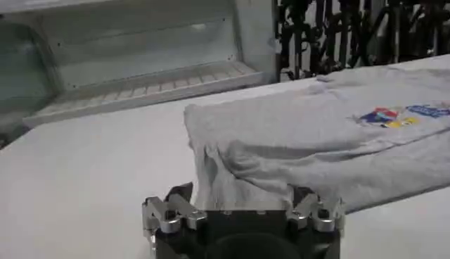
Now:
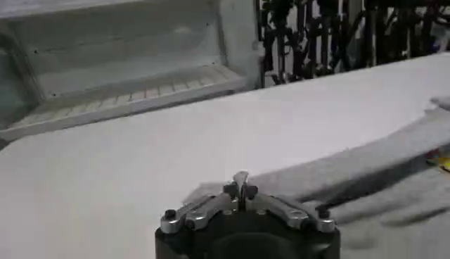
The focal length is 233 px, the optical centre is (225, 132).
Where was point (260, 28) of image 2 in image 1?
[277, 25]
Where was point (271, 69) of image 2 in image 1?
[288, 66]
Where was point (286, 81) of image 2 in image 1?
[302, 77]
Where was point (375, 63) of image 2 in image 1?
[397, 62]
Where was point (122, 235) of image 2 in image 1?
[132, 217]
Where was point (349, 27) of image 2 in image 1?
[371, 24]
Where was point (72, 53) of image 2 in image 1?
[91, 46]
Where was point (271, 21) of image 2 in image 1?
[289, 17]
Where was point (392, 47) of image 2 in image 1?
[417, 45]
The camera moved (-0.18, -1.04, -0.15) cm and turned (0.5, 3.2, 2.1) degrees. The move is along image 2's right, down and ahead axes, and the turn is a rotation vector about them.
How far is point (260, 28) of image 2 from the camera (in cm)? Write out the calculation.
Match in image 1: (277, 25)
Lens distortion: small
With the camera's turn undone = (277, 25) rotated by (-0.5, -3.2, -2.1) degrees = (259, 27)
Disparity in x = 259 − 260 = -1 px, too small to triangulate
Depth ≈ 80.8 cm
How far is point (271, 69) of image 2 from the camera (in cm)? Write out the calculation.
Match in image 1: (288, 66)
Lens distortion: small
With the camera's turn undone = (288, 66) rotated by (-0.5, -3.2, -2.1) degrees = (272, 67)
Disparity in y = 67 − 69 = -2 px, too small to triangulate
Depth ≈ 123.1 cm
